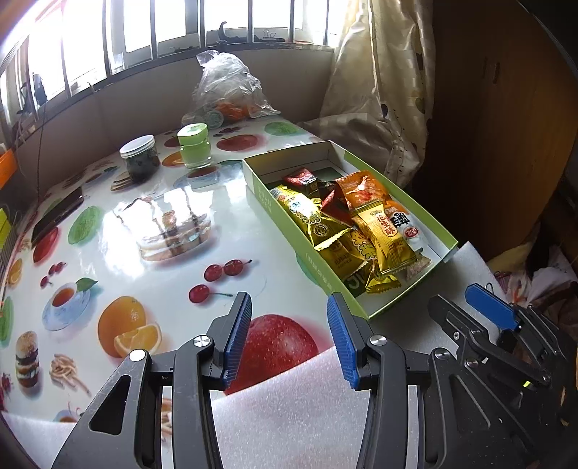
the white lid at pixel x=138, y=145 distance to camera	11.6 in
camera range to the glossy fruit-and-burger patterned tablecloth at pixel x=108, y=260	8.1 in
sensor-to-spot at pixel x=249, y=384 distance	5.5 in
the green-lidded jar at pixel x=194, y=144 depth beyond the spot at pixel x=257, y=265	3.9 in
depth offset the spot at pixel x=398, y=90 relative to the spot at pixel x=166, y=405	14.0 in
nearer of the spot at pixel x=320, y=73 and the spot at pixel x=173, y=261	the spot at pixel x=173, y=261
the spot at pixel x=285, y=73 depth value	21.9 in
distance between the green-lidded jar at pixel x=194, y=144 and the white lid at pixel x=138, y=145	4.4 in
